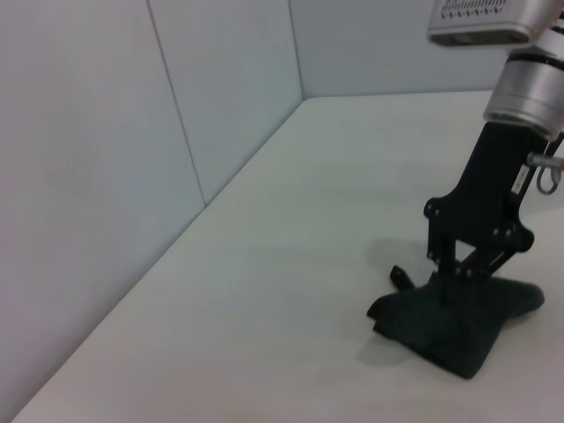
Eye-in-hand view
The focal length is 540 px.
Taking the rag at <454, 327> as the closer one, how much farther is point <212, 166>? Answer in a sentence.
In this image, point <212, 166> is behind the rag at <454, 327> by roughly 296 mm.
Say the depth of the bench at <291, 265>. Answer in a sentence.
The bench at <291, 265> appears at a camera distance of 567 mm.
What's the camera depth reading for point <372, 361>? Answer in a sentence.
From the viewpoint of this photo, point <372, 361> is 439 mm away.
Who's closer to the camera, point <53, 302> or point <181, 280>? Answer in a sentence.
Comparing point <53, 302> with point <181, 280>, the nearer to the camera is point <53, 302>.
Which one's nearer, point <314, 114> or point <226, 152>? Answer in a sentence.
Of point <314, 114> and point <226, 152>, the shallower in depth is point <226, 152>.
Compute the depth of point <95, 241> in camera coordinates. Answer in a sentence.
Measured from the camera, point <95, 241> is 531 mm away.
